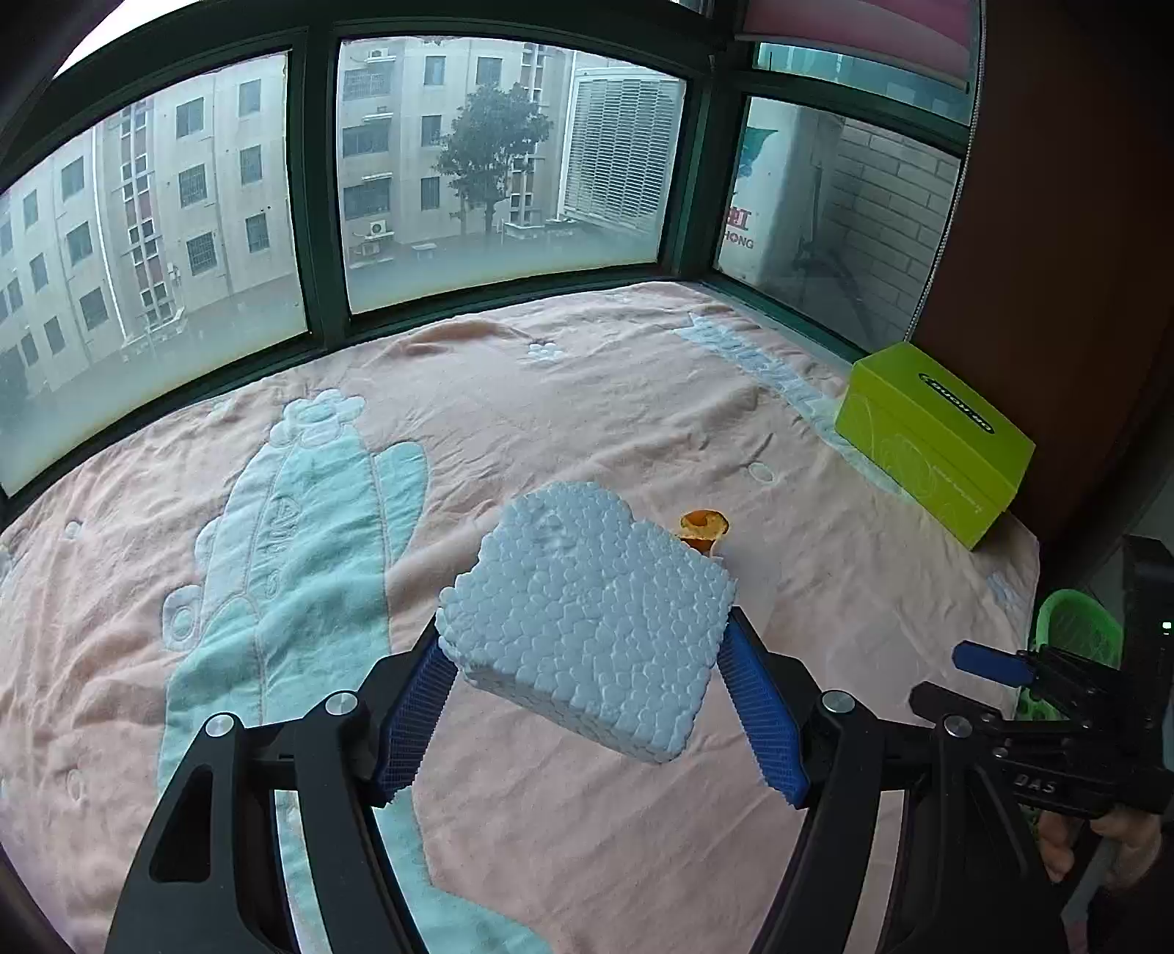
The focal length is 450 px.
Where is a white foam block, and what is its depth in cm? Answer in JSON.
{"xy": [585, 614], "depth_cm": 10.1}
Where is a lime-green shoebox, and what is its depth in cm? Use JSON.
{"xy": [915, 419], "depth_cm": 33.7}
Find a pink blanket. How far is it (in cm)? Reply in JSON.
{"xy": [601, 849], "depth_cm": 16.5}
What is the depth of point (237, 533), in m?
0.268
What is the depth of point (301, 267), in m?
0.394
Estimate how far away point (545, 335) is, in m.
0.513
